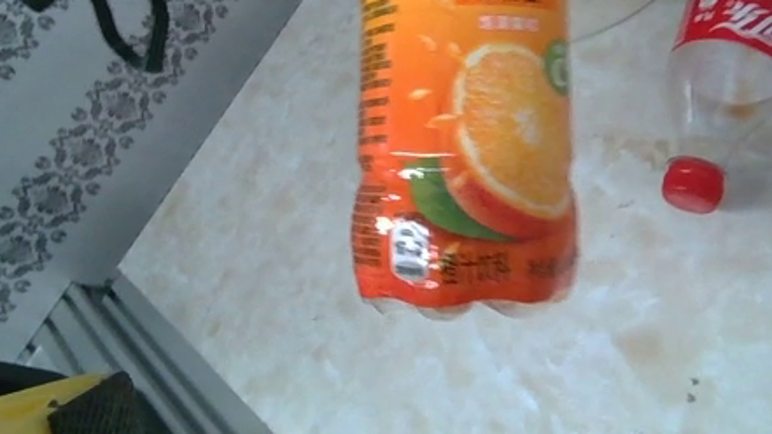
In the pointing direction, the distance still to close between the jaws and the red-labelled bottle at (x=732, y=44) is 27.3 centimetres.
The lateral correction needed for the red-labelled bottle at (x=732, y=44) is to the right.
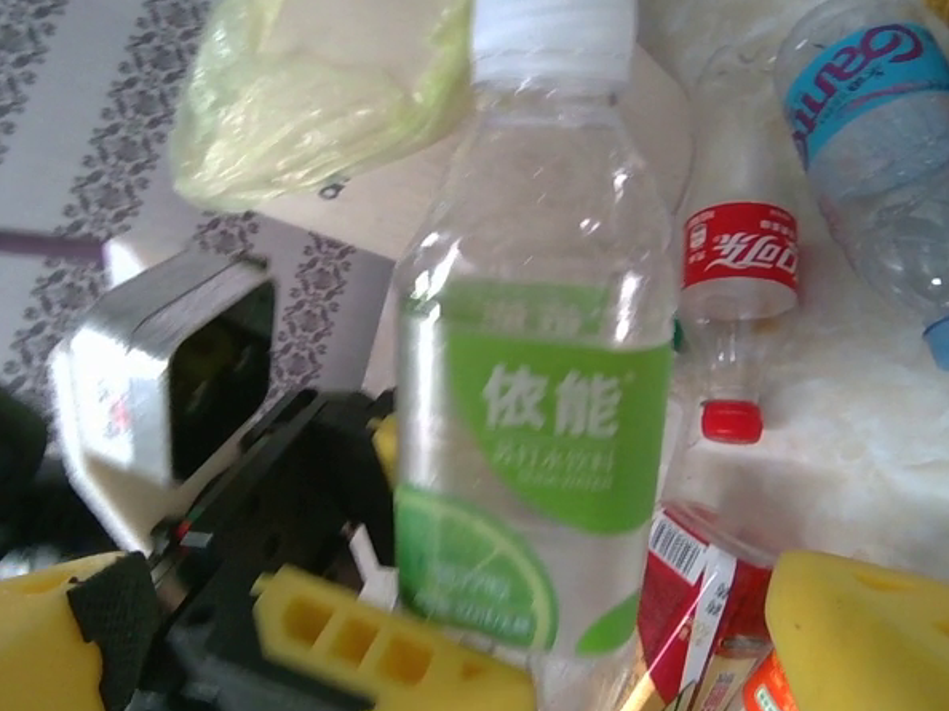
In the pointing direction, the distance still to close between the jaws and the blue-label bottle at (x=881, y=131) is 22.5 centimetres.
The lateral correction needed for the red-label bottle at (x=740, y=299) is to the right.
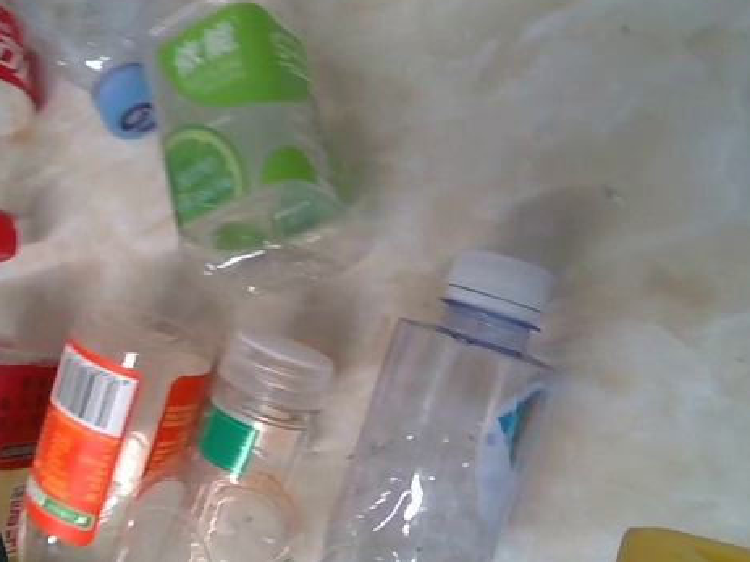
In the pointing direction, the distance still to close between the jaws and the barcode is 13.2 centimetres.
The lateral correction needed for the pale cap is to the right.
